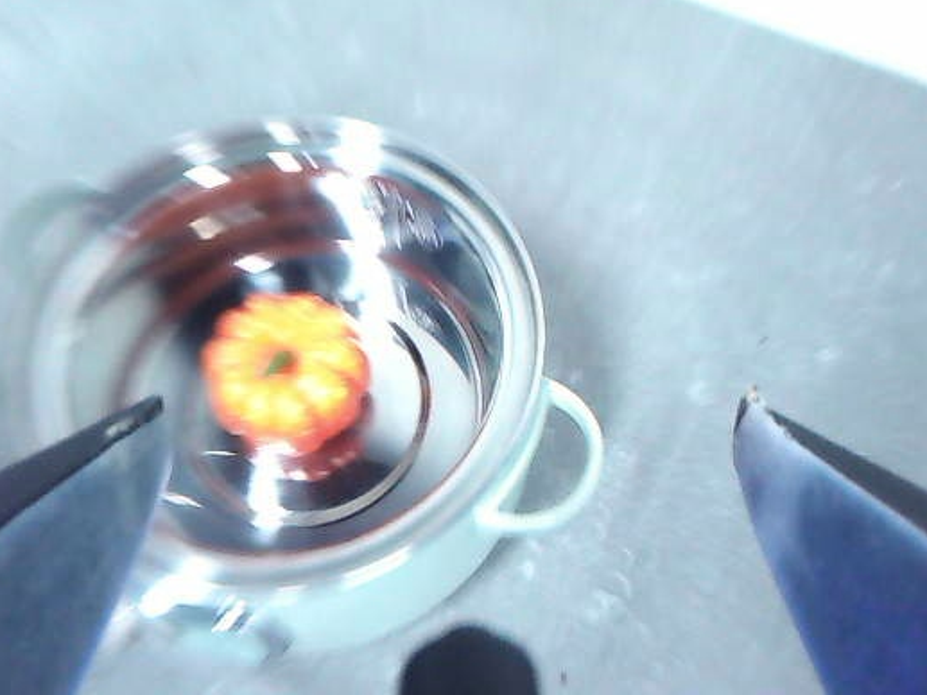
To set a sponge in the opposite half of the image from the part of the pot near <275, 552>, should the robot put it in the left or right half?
Right
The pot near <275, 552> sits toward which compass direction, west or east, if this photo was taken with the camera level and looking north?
West
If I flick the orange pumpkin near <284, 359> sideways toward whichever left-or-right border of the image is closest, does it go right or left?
Left
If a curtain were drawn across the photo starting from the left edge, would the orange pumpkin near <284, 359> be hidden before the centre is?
Yes
